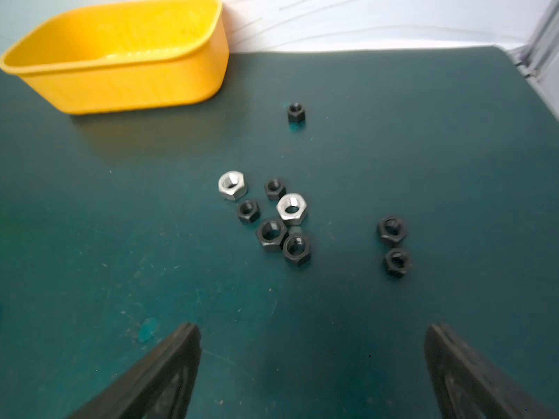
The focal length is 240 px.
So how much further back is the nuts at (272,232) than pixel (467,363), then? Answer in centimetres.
14.1
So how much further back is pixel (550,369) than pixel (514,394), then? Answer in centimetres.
7.4
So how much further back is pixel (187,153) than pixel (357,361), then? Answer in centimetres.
13.4
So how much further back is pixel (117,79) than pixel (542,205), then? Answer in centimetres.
11.2
